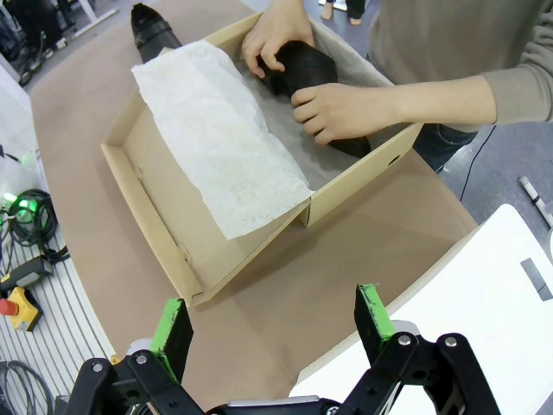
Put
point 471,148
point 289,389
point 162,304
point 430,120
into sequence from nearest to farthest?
1. point 430,120
2. point 289,389
3. point 162,304
4. point 471,148

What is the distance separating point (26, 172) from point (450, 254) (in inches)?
38.04

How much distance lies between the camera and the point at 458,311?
39.0cm

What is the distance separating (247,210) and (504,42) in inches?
18.51

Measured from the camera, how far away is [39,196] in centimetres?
62.6

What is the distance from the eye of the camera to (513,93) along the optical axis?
30.7cm

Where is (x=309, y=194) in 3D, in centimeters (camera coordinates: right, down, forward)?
(3.6, -2.1, 34.9)

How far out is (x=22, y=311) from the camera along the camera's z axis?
20.02 inches

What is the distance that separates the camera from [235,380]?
0.395m

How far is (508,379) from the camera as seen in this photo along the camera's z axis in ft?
1.133

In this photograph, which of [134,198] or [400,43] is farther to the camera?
[400,43]

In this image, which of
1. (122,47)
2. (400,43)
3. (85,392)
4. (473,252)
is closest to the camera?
(85,392)

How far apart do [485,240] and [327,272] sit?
0.222 metres

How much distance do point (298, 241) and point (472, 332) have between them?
0.303 m

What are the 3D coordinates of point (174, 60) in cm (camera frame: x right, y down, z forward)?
(-14.5, -21.8, 38.9)

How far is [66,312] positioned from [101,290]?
0.780 ft

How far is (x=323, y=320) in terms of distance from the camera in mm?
419

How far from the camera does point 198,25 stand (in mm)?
639

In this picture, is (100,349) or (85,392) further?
(100,349)

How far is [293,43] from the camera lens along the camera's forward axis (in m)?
0.450

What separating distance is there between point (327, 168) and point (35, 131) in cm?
68.0

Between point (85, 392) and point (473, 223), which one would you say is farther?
point (473, 223)

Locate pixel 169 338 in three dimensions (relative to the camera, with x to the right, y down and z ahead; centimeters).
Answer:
(-4.1, 4.7, 10.7)
